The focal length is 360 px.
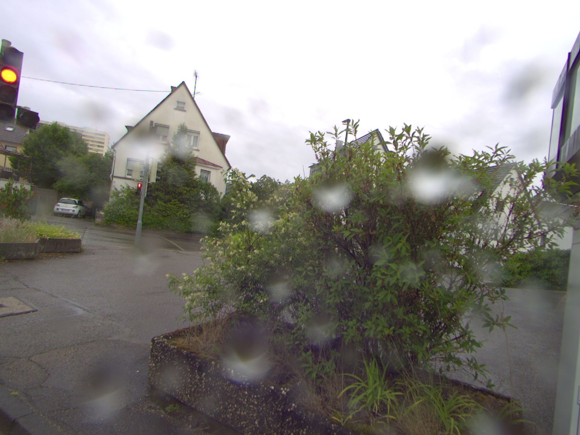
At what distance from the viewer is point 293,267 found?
119 inches

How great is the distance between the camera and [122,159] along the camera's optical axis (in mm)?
26428

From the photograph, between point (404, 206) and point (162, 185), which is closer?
point (404, 206)

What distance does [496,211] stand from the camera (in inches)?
97.0

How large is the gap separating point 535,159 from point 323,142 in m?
1.34

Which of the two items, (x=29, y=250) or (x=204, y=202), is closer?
(x=29, y=250)

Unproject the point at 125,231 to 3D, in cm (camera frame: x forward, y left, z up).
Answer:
(2261, 1033, -83)

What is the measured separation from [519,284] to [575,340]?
4.59m

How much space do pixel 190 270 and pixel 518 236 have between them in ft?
23.8

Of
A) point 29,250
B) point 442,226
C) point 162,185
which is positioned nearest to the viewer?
point 442,226

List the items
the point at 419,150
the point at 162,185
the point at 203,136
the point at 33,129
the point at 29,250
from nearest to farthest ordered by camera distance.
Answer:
the point at 419,150 < the point at 33,129 < the point at 29,250 < the point at 162,185 < the point at 203,136

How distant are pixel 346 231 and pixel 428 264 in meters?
0.53

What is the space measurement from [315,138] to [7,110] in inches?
210

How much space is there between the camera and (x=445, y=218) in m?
2.01

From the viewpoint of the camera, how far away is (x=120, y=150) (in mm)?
26371

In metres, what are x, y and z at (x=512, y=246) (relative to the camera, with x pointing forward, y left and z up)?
(2.32, -1.45, -0.18)

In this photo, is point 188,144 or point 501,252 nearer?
point 501,252

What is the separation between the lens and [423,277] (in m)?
1.91

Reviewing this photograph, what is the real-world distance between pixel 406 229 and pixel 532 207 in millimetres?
682

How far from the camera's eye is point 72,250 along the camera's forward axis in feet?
28.1

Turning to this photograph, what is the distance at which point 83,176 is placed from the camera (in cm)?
2909

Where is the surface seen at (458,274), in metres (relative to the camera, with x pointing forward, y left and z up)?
(2.04, -0.96, -0.32)

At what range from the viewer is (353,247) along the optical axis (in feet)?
7.21
